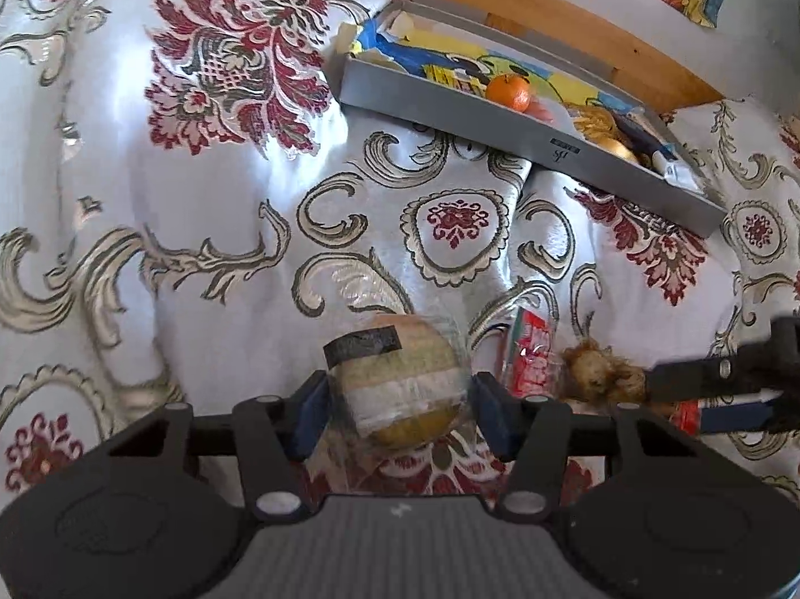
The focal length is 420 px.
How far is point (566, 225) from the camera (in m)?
0.258
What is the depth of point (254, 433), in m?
0.082
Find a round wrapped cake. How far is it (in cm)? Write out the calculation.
Pixel: (404, 385)
Endpoints: (391, 315), (408, 450)
Apparent span = sqrt((408 - 391)^2 + (450 - 315)^2) = 136 px
Real span ≈ 4.7 cm
Distance from the camera = focal length * real span / apparent span = 420 * 4.7 / 136 = 14.5 cm
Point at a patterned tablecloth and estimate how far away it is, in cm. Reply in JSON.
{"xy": [172, 204], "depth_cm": 18.4}
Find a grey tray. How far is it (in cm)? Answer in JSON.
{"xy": [456, 105], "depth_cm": 27.0}
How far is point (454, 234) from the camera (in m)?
0.231
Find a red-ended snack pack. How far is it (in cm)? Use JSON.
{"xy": [535, 359], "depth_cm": 21.4}
